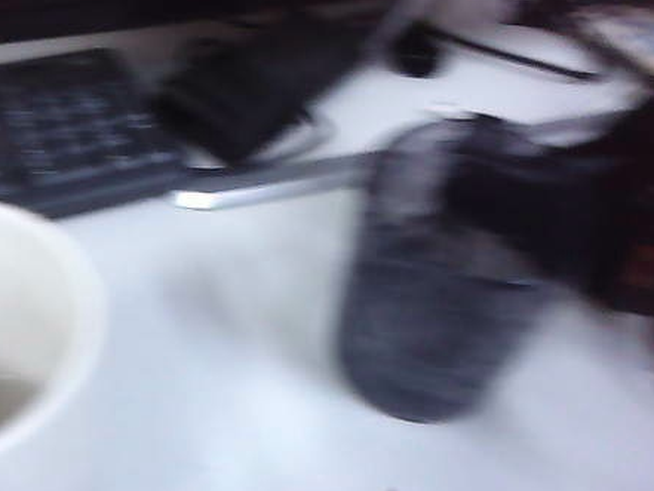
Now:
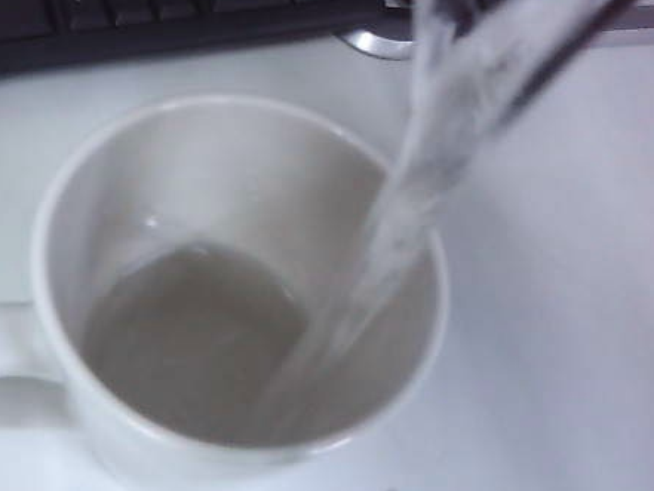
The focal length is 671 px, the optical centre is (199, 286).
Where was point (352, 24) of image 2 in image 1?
[165, 186]
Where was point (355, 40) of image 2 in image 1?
[174, 198]
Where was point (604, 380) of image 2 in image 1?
[438, 457]
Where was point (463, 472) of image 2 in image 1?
out of view
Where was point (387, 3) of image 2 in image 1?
[200, 166]
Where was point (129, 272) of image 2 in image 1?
out of view
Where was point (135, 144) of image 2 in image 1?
out of view
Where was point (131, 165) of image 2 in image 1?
out of view
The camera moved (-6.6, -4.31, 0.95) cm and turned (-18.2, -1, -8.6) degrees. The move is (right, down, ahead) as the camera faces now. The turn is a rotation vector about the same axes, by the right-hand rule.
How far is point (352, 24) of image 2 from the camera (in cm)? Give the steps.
In image 1: (165, 186)
Lens distortion: small
Without the rotation = (165, 186) rotated by (18.2, 1, 8.6) degrees = (208, -54)
Disparity in x = 208 − 352 = -144 px
Pixels from centre = 208 − 199 = 9 px
Depth = (focal length × move right − pixels from centre × move ahead) ÷ disparity = (671 × (-6.6) − 9 × 0.95) ÷ (-144) = (-4428.6 − 8.55) ÷ (-144) = -4437.15 ÷ (-144) = 30.8 cm
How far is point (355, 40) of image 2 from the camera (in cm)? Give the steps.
In image 1: (174, 198)
Lens distortion: small
Without the rotation = (174, 198) rotated by (18.2, 1, 8.6) degrees = (216, -38)
Disparity in x = 216 − 355 = -139 px
Pixels from centre = 216 − 199 = 17 px
Depth = (focal length × move right − pixels from centre × move ahead) ÷ disparity = (671 × (-6.6) − 17 × 0.95) ÷ (-139) = (-4428.6 − 16.15) ÷ (-139) = -4444.75 ÷ (-139) = 32.0 cm
